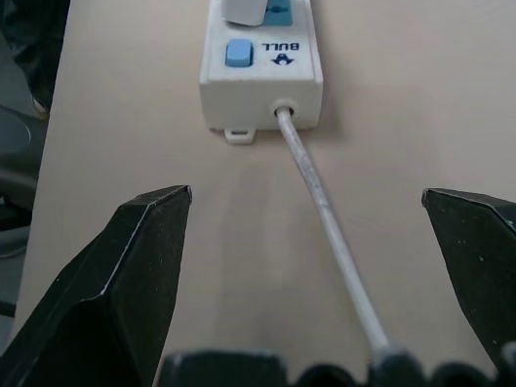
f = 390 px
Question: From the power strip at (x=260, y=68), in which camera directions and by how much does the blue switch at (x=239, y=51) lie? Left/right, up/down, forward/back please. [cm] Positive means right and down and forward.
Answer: (-1.0, -0.9, 0.2)

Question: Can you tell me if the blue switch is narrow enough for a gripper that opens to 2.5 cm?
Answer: yes

